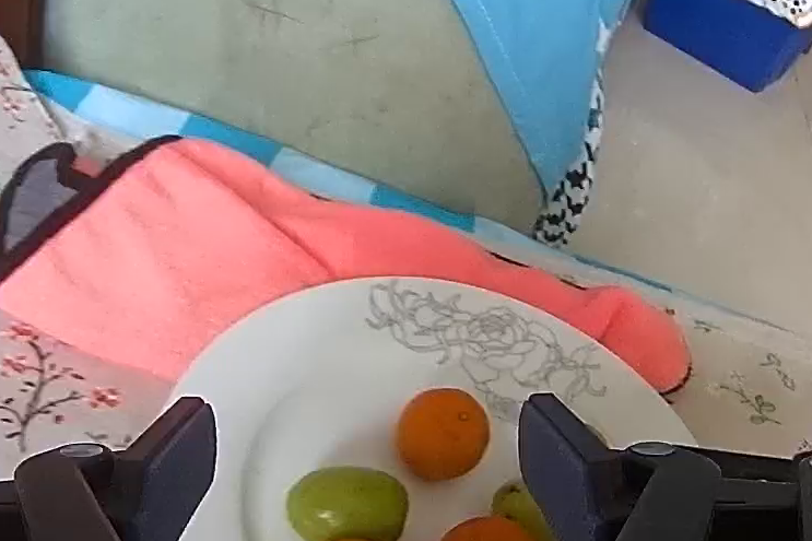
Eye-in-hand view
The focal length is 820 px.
When the orange located at [446, 430] is moved to the white plate located at [306, 386], does it go right or left in the photo?
Left.
is the green fruit located at [330, 504] down or up from the white plate located at [306, 386] in the photo? one word answer
Down.
Does the orange located at [446, 430] have a width above 3 in? (Y/N)
N.
